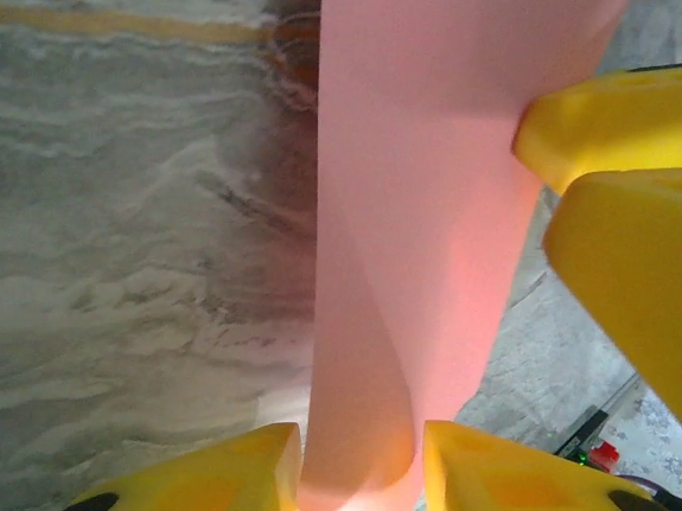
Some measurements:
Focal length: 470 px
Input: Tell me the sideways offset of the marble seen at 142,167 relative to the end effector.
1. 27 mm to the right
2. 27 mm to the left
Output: 2. 27 mm to the left
